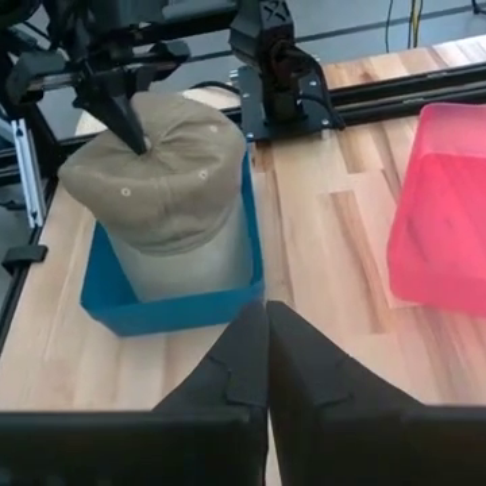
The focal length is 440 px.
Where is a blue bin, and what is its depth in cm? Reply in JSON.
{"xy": [135, 317], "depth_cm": 43.9}
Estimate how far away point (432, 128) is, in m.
0.544
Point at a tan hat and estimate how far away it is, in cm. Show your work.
Location: (159, 195)
Opposite edges: (107, 230), (224, 116)
Apparent size = √((224 − 107)² + (230 − 116)²) = 163 px
Real size ≈ 15.9 cm
Distance = focal length × real size ÷ apparent size = 440 × 15.9 ÷ 163 = 42.9 cm
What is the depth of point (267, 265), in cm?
50.4
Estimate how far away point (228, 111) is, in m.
0.690
